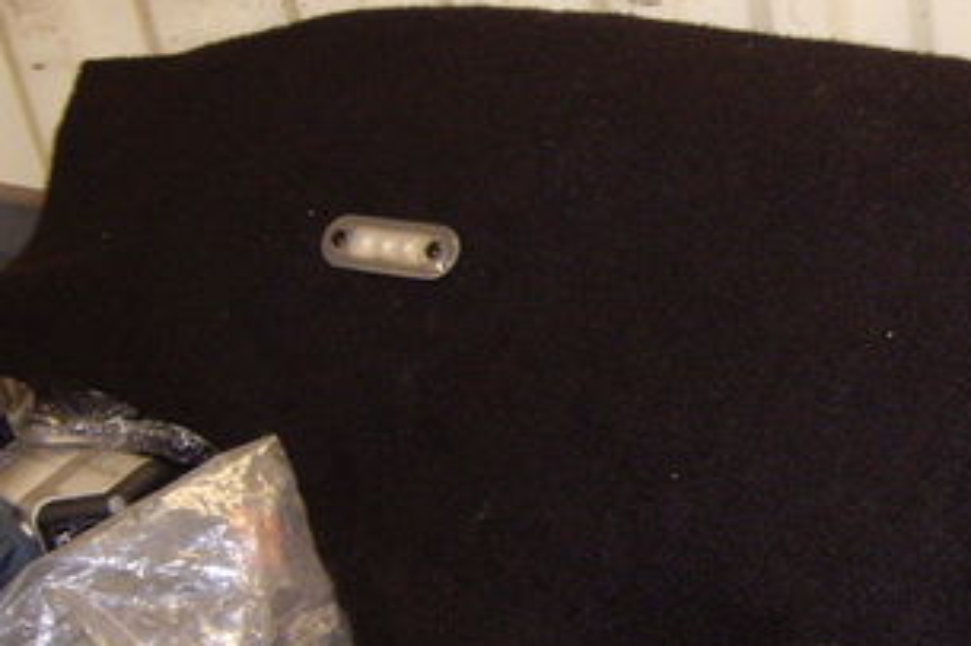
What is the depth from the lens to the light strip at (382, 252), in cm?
113.8
